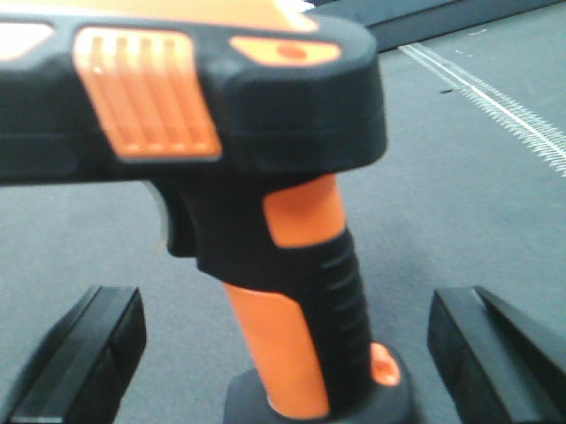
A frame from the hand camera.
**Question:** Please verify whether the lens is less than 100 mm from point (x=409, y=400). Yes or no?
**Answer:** no

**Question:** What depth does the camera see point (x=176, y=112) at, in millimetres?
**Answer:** About 93 mm.

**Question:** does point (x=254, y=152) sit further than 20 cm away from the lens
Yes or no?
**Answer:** no

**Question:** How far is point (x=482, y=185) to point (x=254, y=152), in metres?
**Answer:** They're about 0.252 m apart.

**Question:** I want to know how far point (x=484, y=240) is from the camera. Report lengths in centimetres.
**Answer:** Roughly 25.8 cm from the viewpoint.

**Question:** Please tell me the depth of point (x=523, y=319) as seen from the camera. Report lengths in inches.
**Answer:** Close to 3.4 in.

